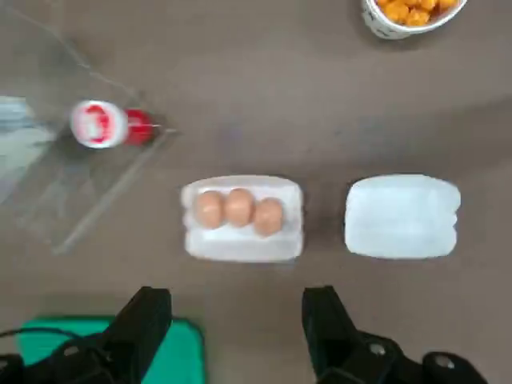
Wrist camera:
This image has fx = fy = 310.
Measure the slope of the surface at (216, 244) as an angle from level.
24 deg
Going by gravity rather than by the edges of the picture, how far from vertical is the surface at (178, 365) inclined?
85 deg
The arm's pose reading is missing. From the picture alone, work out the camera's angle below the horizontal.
77 deg
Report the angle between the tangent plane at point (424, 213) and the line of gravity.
82 deg
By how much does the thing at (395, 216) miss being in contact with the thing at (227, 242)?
5.9 cm
